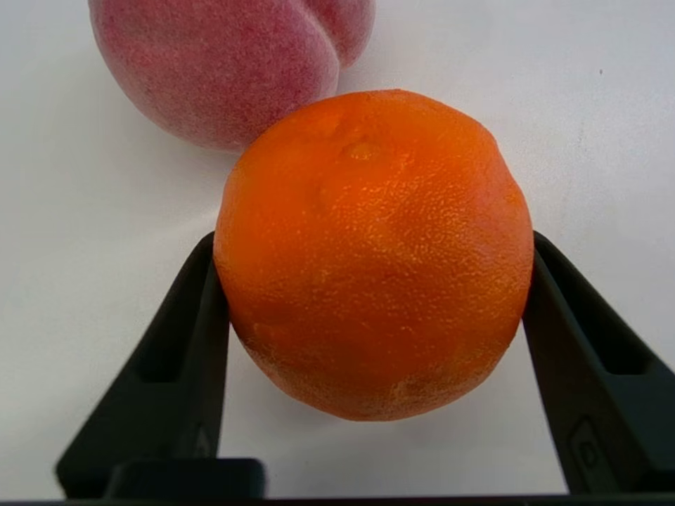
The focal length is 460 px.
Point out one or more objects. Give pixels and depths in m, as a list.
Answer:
- pink peach (223,64): 0.099 m

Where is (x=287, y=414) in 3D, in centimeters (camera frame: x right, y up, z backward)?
(-1.6, -5.3, -14.8)

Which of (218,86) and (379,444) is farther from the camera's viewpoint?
(379,444)

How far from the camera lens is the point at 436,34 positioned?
0.161 meters

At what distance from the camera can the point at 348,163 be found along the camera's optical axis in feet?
0.268

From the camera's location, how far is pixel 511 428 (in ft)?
0.482

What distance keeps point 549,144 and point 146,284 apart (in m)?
0.146

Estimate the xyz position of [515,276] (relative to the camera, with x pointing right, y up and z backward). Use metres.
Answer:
(0.034, -0.005, -0.087)

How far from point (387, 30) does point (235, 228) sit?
0.111m

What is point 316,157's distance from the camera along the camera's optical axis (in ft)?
0.275

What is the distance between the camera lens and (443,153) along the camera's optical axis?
0.083 metres

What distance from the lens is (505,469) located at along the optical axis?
0.478 feet

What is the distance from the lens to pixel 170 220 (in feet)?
0.509

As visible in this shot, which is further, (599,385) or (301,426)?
(301,426)

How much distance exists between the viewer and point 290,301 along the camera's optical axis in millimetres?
81

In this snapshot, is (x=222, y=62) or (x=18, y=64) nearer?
(x=222, y=62)

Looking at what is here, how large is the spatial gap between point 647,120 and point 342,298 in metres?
0.144
